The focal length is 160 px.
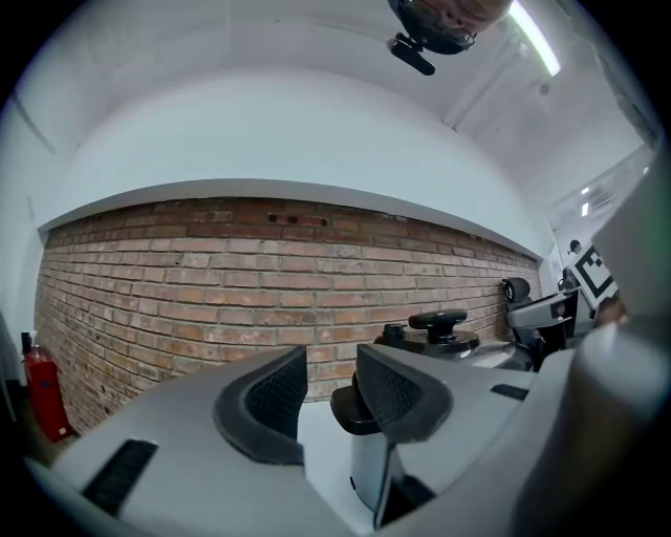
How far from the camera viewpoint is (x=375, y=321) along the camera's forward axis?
0.530 meters

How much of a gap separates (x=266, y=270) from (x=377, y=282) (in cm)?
39.5

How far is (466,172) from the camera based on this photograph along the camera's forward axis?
2.458ft

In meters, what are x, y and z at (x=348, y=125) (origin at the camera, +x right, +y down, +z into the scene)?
(0.077, -0.673, 0.597)

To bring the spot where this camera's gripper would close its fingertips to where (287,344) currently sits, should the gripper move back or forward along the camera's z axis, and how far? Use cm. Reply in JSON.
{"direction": "forward", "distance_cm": 33.7}

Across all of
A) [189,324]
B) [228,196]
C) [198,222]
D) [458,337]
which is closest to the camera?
[458,337]

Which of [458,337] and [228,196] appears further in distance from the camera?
[228,196]

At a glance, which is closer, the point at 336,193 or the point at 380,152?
the point at 336,193

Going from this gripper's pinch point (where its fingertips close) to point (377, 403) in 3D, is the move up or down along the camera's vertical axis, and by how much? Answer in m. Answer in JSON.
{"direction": "down", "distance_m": 0.037}

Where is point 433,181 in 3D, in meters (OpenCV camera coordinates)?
(0.473, -0.402, 0.615)

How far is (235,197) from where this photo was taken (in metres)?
0.542

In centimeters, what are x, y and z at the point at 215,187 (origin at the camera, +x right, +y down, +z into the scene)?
(-39.0, -26.9, 42.5)

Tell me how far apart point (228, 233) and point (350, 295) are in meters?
0.488

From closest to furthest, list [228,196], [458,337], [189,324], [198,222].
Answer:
[458,337] < [189,324] < [198,222] < [228,196]

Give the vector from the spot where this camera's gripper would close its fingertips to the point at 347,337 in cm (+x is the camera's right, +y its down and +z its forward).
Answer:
(4.2, 17.5, 38.4)

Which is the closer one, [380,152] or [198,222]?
[198,222]

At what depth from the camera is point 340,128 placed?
1.888ft

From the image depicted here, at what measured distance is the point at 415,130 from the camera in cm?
74.9

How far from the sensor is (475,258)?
774 mm

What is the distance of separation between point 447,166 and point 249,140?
1.006 m

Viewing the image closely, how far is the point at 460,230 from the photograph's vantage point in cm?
73.5

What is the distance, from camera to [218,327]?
1.355 ft

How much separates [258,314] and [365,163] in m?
0.657

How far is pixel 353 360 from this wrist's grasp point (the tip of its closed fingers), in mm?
448

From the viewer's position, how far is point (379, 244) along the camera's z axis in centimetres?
62.0

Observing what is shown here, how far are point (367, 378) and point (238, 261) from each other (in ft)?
1.714

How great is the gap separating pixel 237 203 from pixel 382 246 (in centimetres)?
59.8
